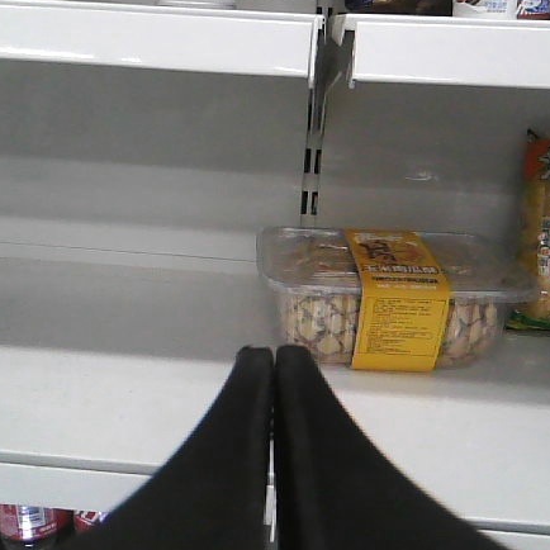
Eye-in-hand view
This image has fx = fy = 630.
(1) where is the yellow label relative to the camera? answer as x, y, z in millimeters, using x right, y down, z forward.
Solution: 106, 39, 511
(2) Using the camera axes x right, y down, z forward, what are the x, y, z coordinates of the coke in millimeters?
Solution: -238, 285, 616
